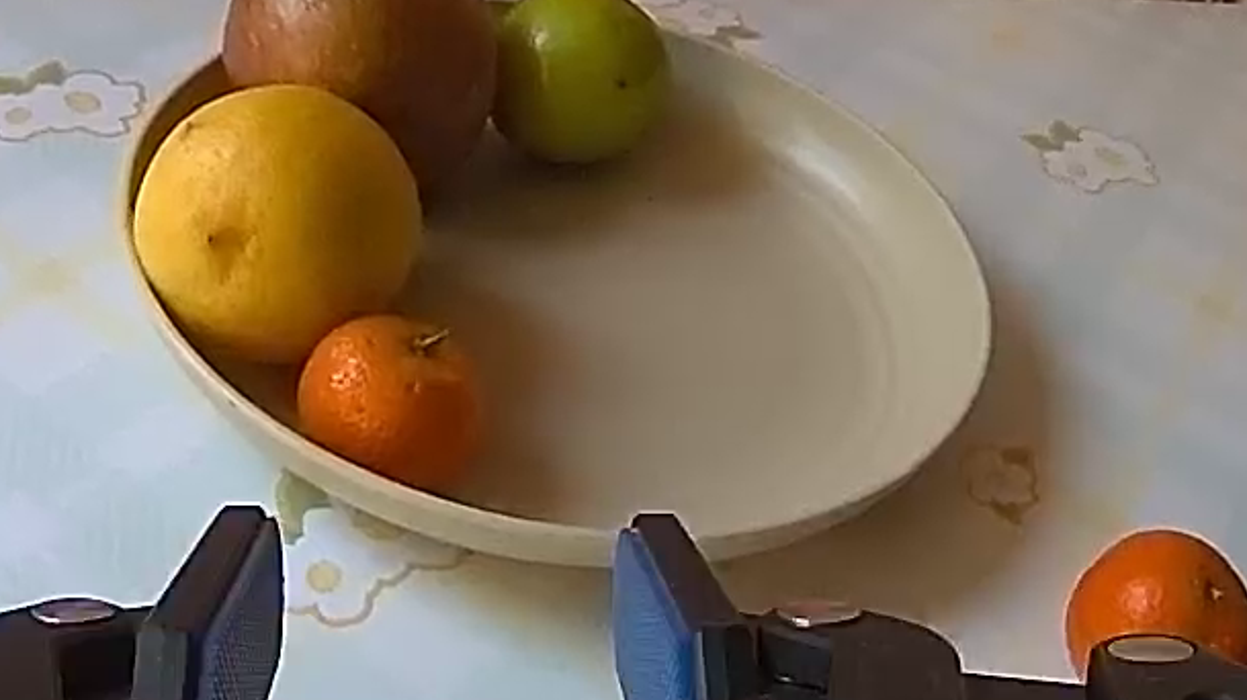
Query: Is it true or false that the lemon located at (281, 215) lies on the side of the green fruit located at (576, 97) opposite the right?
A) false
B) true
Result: B)
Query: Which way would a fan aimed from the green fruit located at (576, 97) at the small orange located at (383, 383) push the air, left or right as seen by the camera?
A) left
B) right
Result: A)
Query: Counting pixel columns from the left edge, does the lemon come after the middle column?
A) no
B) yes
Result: A)
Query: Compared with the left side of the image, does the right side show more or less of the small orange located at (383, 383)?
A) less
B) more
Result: A)
